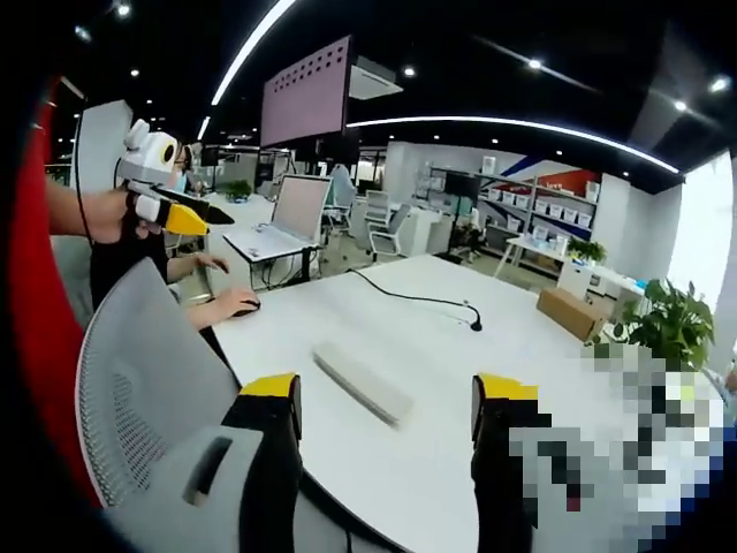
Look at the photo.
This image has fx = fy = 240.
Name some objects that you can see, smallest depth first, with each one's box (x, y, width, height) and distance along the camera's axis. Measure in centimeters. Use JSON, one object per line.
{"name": "white office desk", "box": [214, 256, 424, 297], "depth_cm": 50.5}
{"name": "cardboard box", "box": [537, 288, 69, 53], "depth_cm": 65.4}
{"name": "computer monitor", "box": [272, 175, 58, 67], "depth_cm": 89.8}
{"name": "green potted plant", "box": [222, 180, 30, 22], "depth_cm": 263.0}
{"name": "gray mesh chair", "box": [367, 204, 44, 58], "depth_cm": 290.0}
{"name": "computer monitor", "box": [445, 172, 35, 28], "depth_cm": 419.2}
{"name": "white storage bin", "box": [532, 226, 16, 15], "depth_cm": 436.6}

